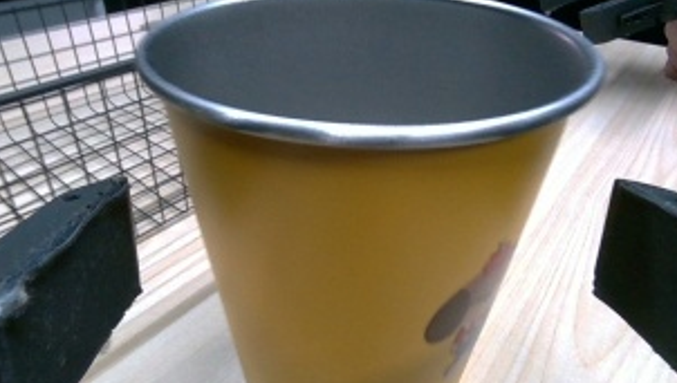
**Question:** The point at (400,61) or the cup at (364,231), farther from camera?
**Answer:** The point at (400,61).

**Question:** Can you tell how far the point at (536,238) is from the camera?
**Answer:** Approximately 8.7 in.

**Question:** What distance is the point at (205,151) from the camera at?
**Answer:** Approximately 2.9 in.

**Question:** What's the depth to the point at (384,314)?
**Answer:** Approximately 3.4 in.

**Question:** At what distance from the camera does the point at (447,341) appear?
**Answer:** Approximately 3.9 in.

